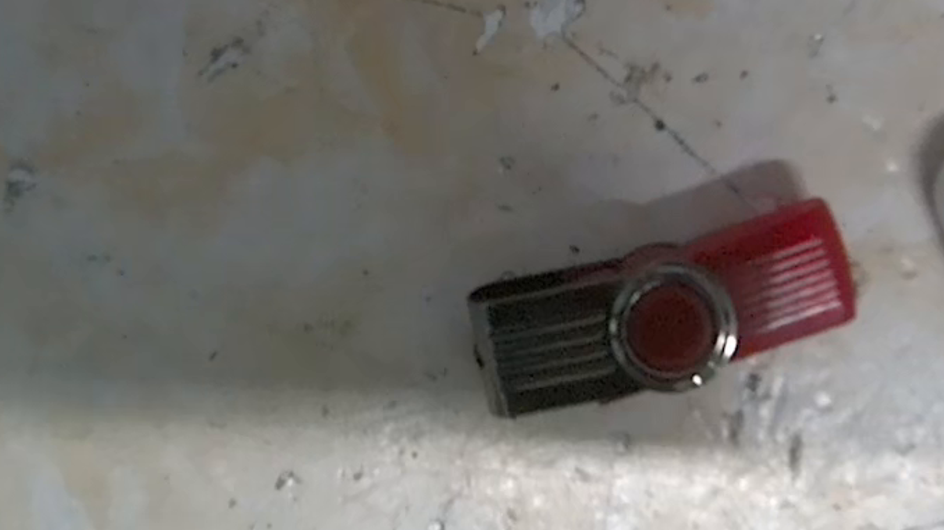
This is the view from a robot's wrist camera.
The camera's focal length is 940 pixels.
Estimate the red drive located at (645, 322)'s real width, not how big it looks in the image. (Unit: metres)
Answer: 0.02 metres.
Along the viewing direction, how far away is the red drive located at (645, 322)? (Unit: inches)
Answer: 5 inches.
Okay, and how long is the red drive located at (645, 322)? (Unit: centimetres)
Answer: 5 centimetres.
